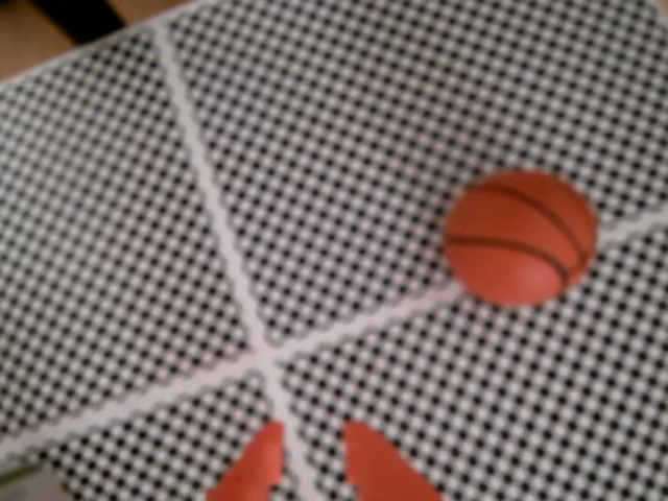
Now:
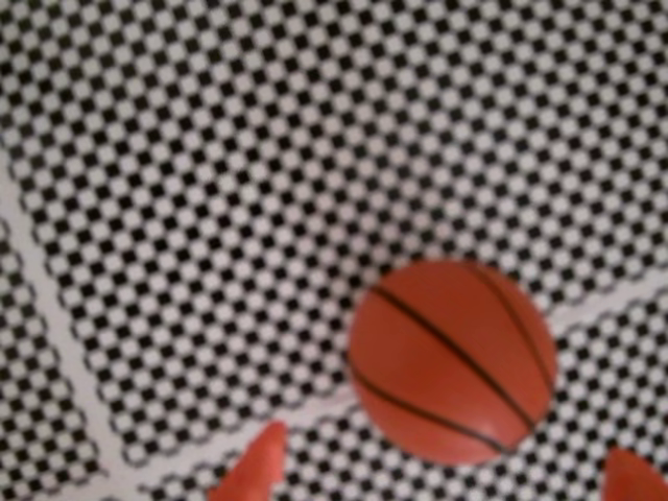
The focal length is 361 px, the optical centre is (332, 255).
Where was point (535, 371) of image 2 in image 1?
[582, 221]
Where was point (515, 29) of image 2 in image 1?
[550, 41]
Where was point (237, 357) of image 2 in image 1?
[351, 266]
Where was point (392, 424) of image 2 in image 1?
[484, 267]
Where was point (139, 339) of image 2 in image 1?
[282, 252]
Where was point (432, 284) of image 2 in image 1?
[508, 175]
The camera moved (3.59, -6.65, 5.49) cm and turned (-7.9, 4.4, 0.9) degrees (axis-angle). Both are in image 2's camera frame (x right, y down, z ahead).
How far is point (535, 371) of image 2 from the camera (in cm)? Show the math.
In image 1: (582, 221)
Lens distortion: small
Without the rotation = (582, 221) rotated by (7.9, -4.4, -0.9) degrees = (547, 169)
Shift in y = 169 - 371 = -202 px
Pixels from centre = 169 - 255 = -86 px
Depth = (focal length * move down - pixels from centre * move ahead) / shift = (361 * (-6.65) - (-86) * 5.49) / (-202) = (-2400.65 - (-472.14)) / (-202) = -1928.51 / (-202) = 9.5 cm
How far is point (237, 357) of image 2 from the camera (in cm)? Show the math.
In image 1: (351, 266)
Lens distortion: small
Without the rotation = (351, 266) rotated by (7.9, -4.4, -0.9) degrees = (323, 216)
Shift in y = 216 - 357 = -141 px
Pixels from centre = 216 - 255 = -39 px
Depth = (focal length * move down - pixels from centre * move ahead) / shift = (361 * (-6.65) - (-39) * 5.49) / (-141) = (-2400.65 - (-214.11)) / (-141) = -2186.54 / (-141) = 15.5 cm
